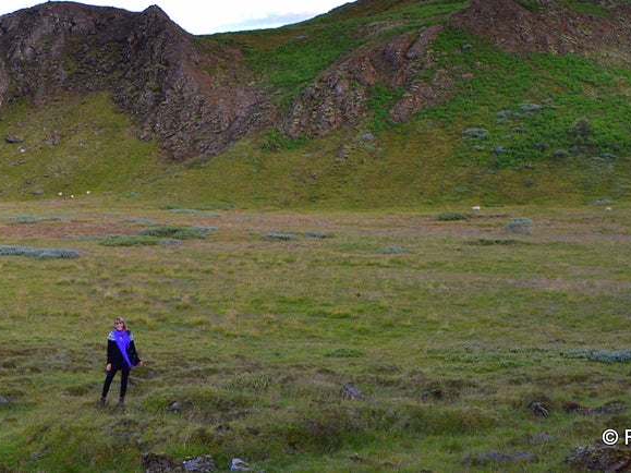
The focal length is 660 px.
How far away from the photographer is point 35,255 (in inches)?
1456

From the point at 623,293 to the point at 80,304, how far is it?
2187 cm

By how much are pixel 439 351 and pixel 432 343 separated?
1.23 metres

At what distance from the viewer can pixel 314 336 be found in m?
22.2

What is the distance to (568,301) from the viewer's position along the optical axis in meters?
26.0

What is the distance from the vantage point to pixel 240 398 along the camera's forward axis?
1347 cm

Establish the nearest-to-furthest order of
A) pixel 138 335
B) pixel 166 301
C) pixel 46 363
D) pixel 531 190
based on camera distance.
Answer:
1. pixel 46 363
2. pixel 138 335
3. pixel 166 301
4. pixel 531 190

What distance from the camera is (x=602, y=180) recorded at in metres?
69.1

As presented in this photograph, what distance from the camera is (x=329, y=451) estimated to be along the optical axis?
11.4 metres

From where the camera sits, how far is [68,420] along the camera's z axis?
1201cm

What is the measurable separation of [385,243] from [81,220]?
30085 millimetres

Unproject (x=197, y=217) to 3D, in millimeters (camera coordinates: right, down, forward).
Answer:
(-11270, -1822, 62721)

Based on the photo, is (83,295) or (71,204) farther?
(71,204)

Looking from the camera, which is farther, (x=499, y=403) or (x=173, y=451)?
(x=499, y=403)

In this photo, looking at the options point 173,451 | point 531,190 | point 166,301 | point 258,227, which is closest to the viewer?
point 173,451

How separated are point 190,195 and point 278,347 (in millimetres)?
59691

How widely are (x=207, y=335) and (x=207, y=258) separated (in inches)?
623

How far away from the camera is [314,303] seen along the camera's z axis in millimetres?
26727

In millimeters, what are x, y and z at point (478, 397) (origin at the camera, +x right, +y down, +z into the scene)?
(3497, 3444, 14216)

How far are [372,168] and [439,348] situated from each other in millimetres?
60018

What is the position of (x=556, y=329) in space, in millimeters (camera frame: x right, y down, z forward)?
(8054, 3120, 22286)

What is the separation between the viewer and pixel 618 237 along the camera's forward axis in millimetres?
44367

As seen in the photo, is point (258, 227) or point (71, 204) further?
point (71, 204)
